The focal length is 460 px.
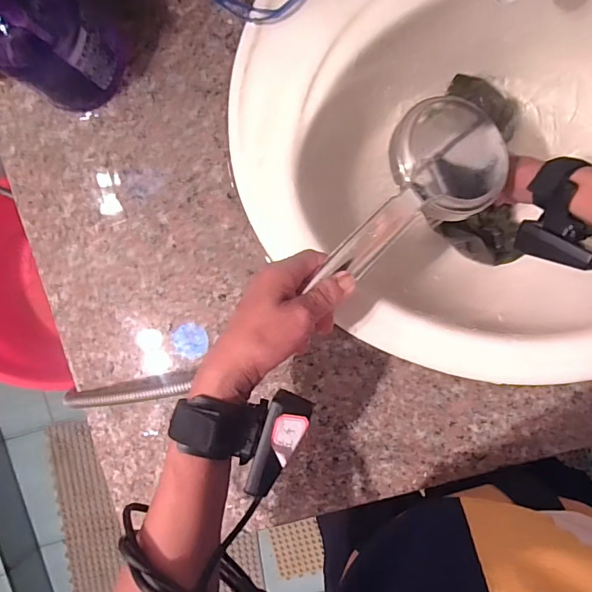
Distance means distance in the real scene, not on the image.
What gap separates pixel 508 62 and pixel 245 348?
0.446 meters

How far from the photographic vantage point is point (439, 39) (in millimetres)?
455

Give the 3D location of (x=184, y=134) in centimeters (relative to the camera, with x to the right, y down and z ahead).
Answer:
(-10.0, -14.6, 43.5)

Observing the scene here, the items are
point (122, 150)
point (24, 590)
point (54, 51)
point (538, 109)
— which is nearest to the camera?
point (54, 51)

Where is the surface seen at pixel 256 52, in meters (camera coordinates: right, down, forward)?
(-0.031, -0.207, 0.405)

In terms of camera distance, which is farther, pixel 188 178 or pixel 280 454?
pixel 188 178

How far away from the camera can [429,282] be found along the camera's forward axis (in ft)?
1.501

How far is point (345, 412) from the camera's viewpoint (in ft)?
1.387

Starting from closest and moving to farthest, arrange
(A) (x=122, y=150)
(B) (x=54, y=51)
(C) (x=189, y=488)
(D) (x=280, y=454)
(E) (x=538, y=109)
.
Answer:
1. (C) (x=189, y=488)
2. (D) (x=280, y=454)
3. (B) (x=54, y=51)
4. (A) (x=122, y=150)
5. (E) (x=538, y=109)

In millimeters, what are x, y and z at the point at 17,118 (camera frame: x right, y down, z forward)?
(-256, -163, 454)

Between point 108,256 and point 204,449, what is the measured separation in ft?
0.818

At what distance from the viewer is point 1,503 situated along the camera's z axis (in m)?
1.363

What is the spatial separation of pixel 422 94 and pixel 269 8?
0.199 m

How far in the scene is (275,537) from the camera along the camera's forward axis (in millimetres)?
1277

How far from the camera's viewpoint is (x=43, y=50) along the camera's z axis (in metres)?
0.386

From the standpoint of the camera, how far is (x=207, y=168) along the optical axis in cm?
43.4

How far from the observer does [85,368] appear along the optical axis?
45.3 cm

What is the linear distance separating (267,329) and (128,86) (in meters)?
0.293

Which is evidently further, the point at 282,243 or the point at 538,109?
the point at 538,109

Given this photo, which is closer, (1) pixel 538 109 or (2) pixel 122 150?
(2) pixel 122 150

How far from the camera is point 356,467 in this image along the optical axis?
42.4 cm

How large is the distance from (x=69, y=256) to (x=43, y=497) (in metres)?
1.374

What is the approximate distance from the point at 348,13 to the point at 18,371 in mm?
896
